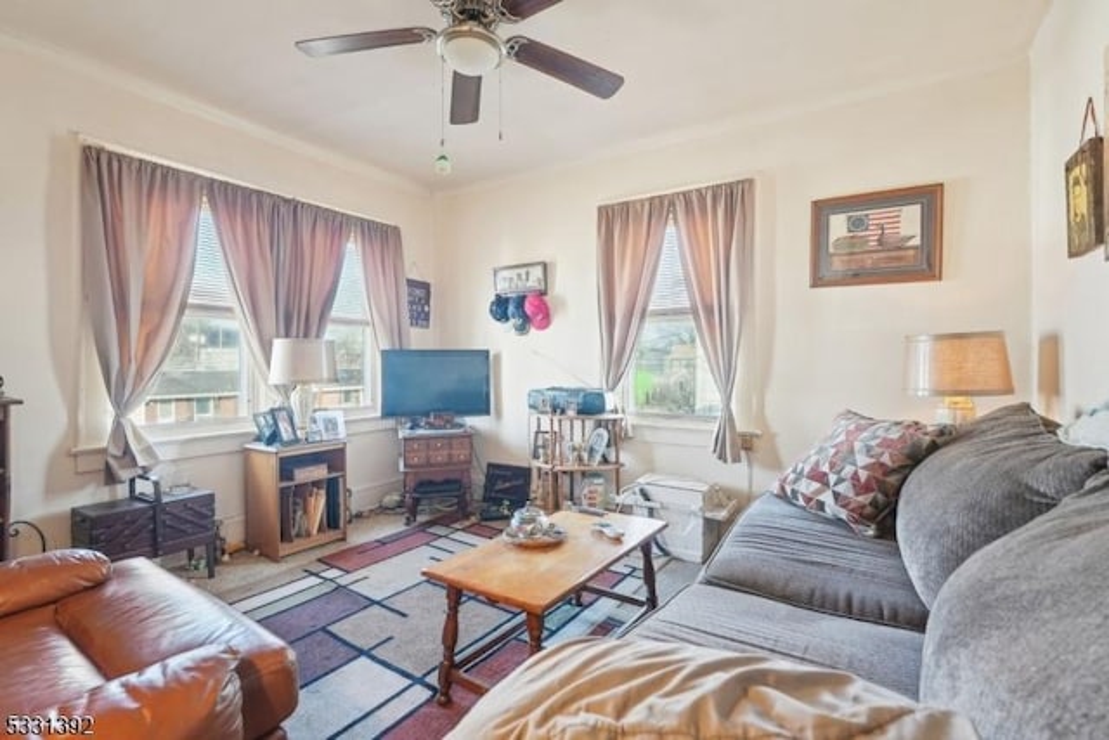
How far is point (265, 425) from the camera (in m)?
3.320
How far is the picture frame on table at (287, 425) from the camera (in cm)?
335.7
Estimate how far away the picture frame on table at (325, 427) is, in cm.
361.1
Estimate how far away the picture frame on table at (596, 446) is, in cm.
360.2
